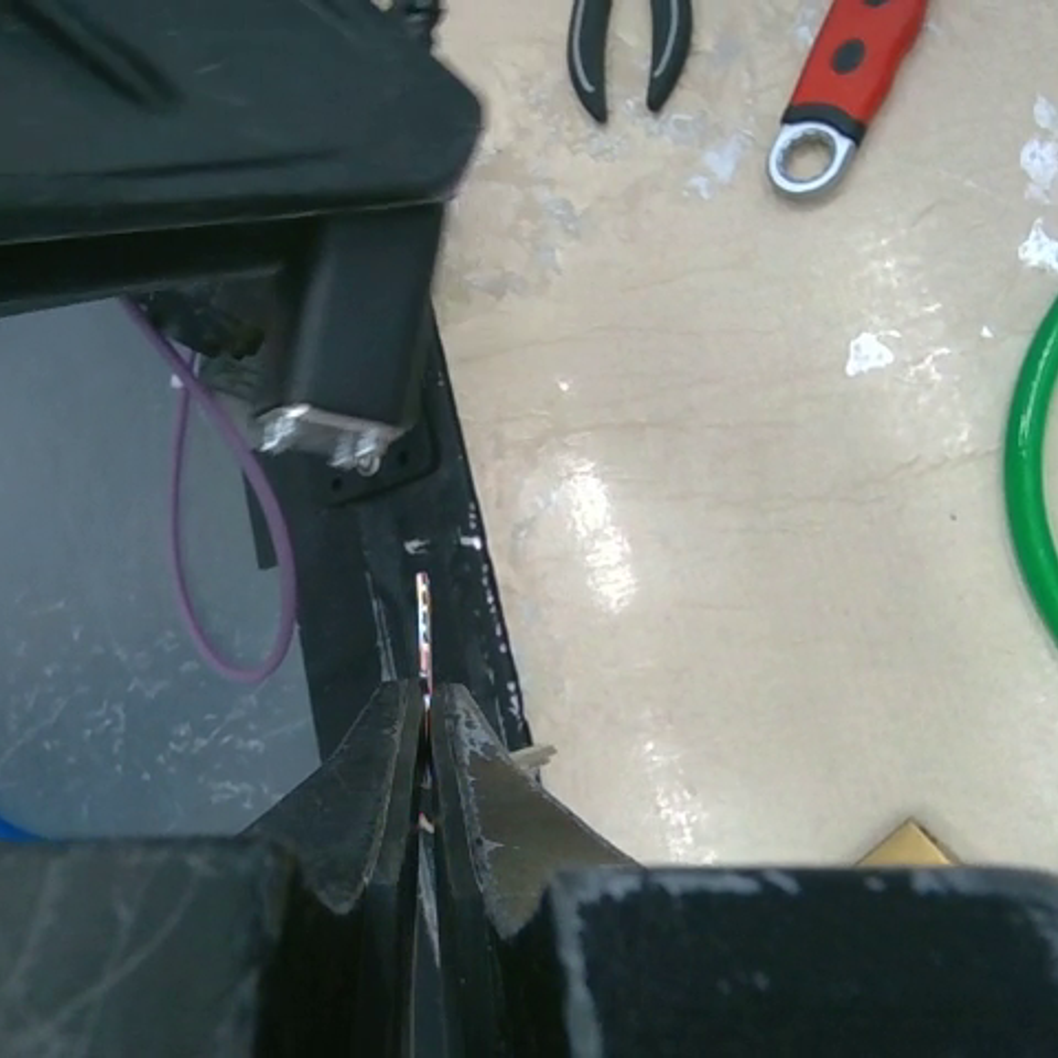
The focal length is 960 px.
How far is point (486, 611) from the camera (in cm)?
44.4
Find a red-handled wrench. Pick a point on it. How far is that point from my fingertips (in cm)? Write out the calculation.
Where the fingertips would meet: at (428, 711), depth ≈ 14.8 cm
Red-handled wrench: at (834, 78), depth ≈ 37.9 cm
Ahead = object depth − fingertip depth = 37.9 − 14.8 = 23.1 cm
Right of the fingertips ≈ 15.9 cm
Down from the fingertips ≈ -21.1 cm
Straight-line distance = √(ahead² + right² + down²) = √(23.1² + 15.9² + (-21.1)²) = 35.1 cm
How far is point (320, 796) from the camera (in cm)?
9.3
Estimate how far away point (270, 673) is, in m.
0.50
